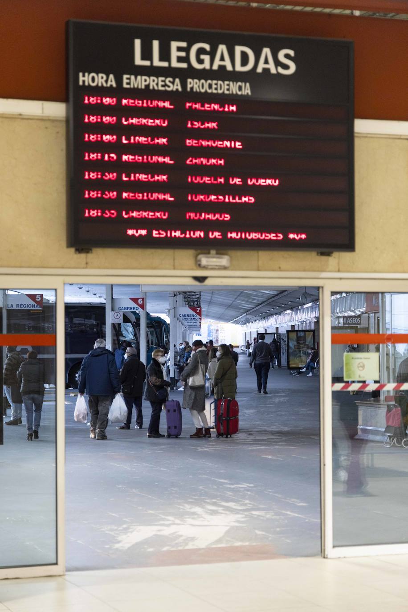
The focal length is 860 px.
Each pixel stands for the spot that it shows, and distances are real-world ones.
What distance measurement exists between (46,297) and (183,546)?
2.57m

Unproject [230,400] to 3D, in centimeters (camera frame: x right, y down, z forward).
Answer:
(48, 170, 1546)

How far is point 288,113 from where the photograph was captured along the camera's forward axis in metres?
6.81

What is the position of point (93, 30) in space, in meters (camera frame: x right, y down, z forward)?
(-0.82, -2.05, 6.41)

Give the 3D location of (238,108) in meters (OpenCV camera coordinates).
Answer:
(0.27, -1.54, 6.69)

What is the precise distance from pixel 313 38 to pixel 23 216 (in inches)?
106

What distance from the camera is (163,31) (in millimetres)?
6578

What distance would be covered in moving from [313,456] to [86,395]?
14.5 meters

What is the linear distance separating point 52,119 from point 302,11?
7.48 feet

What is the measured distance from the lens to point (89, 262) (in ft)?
21.8

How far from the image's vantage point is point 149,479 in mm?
10930

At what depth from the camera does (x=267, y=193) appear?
6703 millimetres

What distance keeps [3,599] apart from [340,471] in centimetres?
303

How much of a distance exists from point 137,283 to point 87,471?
17.9ft

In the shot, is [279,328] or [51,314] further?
[279,328]

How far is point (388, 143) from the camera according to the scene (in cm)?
737

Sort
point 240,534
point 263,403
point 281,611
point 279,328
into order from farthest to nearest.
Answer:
point 279,328 → point 263,403 → point 240,534 → point 281,611

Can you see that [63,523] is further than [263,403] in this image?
No

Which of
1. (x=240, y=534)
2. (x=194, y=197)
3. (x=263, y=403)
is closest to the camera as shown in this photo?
(x=194, y=197)

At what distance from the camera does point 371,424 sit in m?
9.09

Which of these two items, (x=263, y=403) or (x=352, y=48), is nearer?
(x=352, y=48)

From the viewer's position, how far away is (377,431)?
8992 millimetres

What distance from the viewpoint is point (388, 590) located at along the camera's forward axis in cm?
598
